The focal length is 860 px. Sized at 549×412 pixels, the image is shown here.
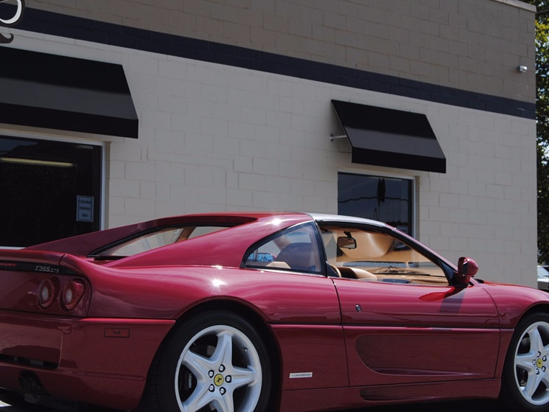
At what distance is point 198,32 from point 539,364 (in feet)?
24.0

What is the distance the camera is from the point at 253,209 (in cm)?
1201

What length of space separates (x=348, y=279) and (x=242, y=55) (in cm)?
758

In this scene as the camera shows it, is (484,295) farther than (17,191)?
No

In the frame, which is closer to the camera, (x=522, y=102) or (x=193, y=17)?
(x=193, y=17)

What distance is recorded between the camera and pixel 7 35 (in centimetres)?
1004

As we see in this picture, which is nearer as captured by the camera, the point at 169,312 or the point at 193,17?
the point at 169,312

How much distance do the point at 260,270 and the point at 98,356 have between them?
109 centimetres

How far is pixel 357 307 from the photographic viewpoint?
4848mm

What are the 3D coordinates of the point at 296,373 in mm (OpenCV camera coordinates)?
(117, 883, 4509)

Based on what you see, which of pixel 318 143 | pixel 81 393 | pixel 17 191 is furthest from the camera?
pixel 318 143

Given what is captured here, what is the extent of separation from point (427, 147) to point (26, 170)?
6.40 meters

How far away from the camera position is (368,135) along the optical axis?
42.2 feet

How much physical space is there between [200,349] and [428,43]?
435 inches

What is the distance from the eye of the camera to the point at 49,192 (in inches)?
402

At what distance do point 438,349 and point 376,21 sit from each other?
934 centimetres

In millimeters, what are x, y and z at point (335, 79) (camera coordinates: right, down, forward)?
(930, -1918, 13082)

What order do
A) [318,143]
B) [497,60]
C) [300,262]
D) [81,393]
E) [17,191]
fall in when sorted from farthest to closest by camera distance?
[497,60], [318,143], [17,191], [300,262], [81,393]

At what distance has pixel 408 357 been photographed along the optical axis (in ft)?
16.6

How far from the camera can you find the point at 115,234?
17.0 ft

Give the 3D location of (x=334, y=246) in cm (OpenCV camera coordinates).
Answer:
(37, 25, 537)

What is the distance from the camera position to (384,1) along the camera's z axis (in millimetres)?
13838

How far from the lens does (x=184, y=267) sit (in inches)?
171
